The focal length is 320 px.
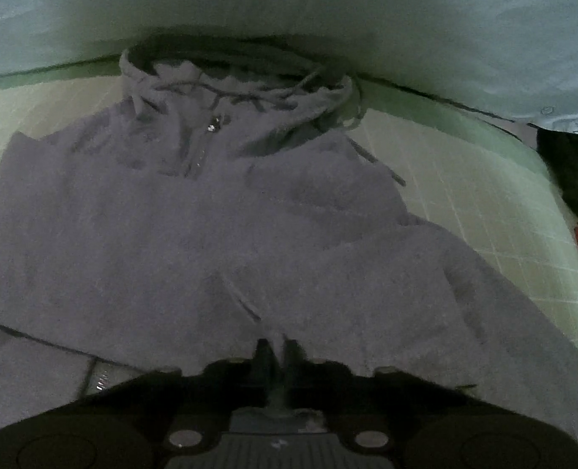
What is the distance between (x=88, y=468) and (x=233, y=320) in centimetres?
11.9

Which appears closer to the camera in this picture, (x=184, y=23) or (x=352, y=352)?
(x=352, y=352)

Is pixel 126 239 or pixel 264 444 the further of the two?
pixel 126 239

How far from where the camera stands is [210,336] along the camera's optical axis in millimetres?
150

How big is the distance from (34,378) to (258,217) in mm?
171

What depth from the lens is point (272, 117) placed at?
27.5cm

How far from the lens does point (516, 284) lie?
23.7 cm

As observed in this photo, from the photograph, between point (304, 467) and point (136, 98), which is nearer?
point (304, 467)

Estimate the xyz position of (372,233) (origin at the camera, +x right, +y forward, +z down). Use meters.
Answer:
(0.054, 0.198, -0.001)

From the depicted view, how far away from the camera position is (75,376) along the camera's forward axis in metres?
0.125

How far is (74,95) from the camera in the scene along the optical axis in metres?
0.299

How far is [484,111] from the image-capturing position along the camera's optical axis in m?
0.411

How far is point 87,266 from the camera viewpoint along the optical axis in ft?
0.525

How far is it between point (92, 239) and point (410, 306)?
7.74 inches

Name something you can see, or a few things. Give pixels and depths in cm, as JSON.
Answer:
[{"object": "pale bedsheet", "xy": [406, 21], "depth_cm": 27.2}, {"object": "green grid mat", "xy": [469, 202], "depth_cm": 29.0}, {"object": "grey hoodie", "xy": [178, 236], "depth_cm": 18.5}]

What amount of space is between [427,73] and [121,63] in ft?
1.238

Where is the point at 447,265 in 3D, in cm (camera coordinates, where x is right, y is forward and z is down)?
(10.9, 19.7, 1.9)

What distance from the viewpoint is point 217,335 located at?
0.493 ft
